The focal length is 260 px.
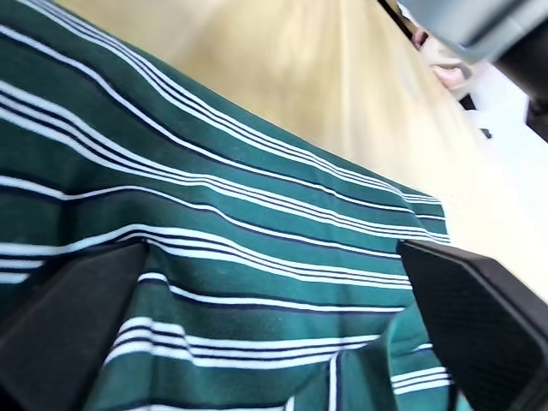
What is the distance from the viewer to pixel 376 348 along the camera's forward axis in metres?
0.142

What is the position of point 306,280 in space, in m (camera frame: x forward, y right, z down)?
(0.138, 0.018, 0.031)

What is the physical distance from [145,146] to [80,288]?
0.073 meters

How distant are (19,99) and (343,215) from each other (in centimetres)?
16.8

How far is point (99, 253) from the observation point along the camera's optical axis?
6.9 cm

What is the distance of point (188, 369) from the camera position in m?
0.094

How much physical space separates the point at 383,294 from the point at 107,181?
158mm

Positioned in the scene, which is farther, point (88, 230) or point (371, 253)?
point (371, 253)

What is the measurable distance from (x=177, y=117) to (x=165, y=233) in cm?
6.2

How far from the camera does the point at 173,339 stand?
9.0 centimetres

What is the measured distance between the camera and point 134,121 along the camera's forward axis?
119mm

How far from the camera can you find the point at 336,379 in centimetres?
12.6

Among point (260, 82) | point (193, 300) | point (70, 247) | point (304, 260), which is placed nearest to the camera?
point (70, 247)

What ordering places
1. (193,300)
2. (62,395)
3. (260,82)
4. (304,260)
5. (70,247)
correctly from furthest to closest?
(260,82) → (304,260) → (193,300) → (70,247) → (62,395)

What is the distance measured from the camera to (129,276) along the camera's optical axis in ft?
0.266

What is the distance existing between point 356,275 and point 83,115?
16.0 centimetres

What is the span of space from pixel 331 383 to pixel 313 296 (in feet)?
0.131

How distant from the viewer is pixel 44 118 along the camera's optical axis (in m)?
0.100

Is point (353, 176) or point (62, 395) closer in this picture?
point (62, 395)

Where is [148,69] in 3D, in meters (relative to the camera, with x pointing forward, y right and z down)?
(0.126, -0.061, -0.074)

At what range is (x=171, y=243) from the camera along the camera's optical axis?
0.097m

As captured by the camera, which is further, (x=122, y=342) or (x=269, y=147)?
(x=269, y=147)

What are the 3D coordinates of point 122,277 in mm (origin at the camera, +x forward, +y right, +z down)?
(79, -46, 17)
